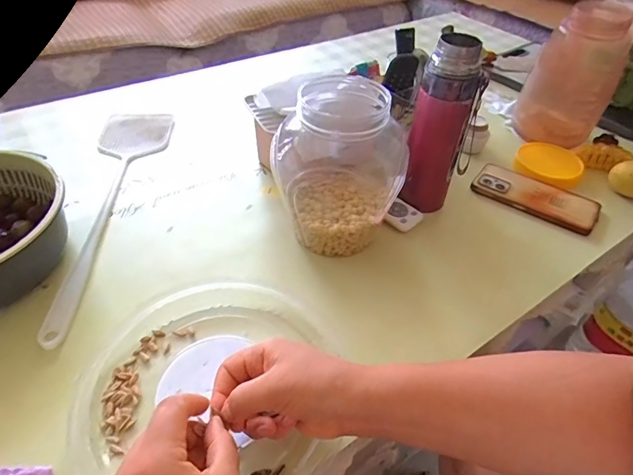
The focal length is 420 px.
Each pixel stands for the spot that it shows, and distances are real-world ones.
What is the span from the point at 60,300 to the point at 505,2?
206.0cm

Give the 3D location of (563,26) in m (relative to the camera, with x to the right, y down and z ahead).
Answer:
(0.351, -0.299, 0.594)

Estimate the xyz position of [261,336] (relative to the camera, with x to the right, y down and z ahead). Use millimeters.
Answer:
(-57, 101, 428)

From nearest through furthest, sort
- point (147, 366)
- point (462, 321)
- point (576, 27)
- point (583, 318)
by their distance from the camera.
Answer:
point (147, 366) → point (462, 321) → point (576, 27) → point (583, 318)

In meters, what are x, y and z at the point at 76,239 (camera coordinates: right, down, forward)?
(-0.297, 0.002, 0.519)

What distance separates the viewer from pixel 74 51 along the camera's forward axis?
1.095m

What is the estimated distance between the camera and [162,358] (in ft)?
1.327

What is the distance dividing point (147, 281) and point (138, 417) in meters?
0.166

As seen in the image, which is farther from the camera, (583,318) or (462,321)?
(583,318)

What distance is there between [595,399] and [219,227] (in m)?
0.425

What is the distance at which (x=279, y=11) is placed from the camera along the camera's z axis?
4.423 ft

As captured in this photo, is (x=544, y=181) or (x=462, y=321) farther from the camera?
(x=544, y=181)

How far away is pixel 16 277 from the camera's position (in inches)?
17.78

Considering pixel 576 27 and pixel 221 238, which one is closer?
pixel 221 238

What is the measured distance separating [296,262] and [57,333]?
257mm

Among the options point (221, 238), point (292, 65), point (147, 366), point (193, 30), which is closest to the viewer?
point (147, 366)

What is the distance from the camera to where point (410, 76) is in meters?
0.589

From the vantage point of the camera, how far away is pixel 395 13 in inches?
58.02

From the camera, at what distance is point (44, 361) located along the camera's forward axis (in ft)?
1.327

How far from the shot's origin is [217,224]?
0.545m

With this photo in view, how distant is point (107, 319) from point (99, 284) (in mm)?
51

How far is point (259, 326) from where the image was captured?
1.433 ft
